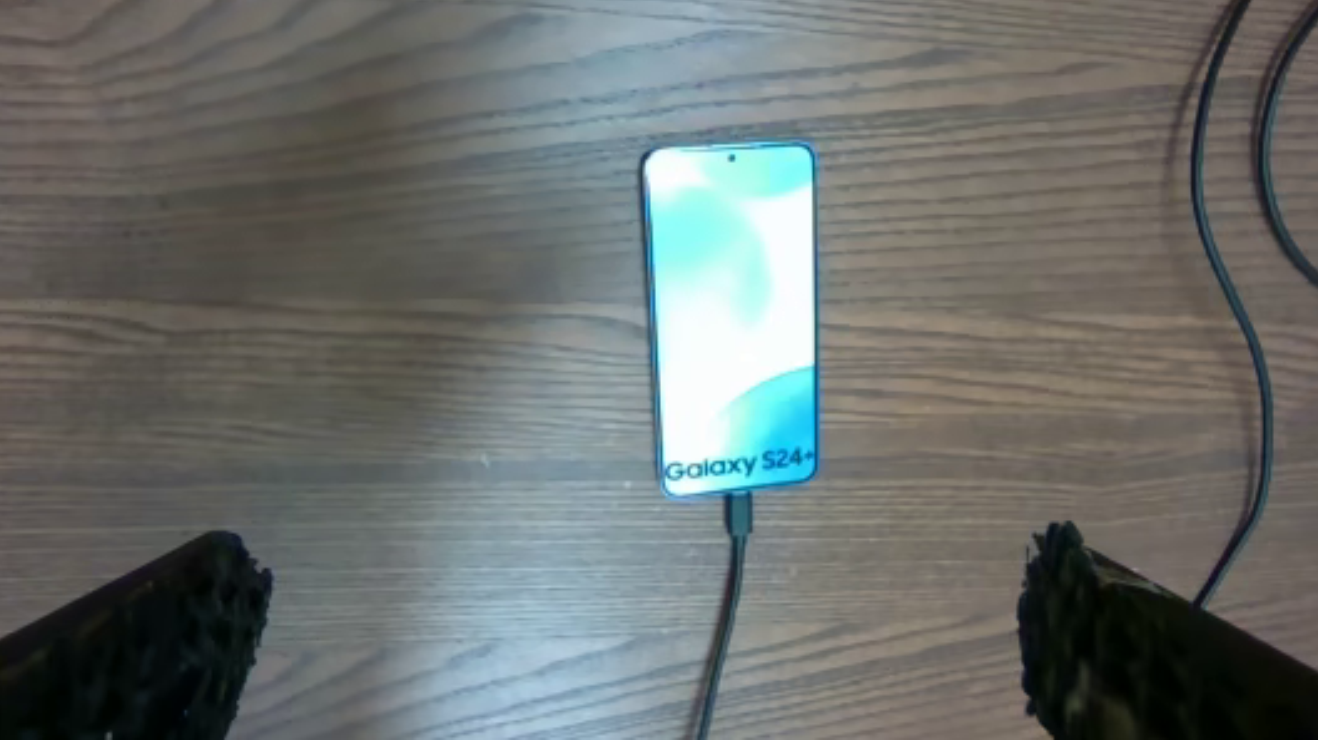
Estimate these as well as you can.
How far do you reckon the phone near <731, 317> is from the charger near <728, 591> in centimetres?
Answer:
Roughly 14.0 centimeters in a straight line.
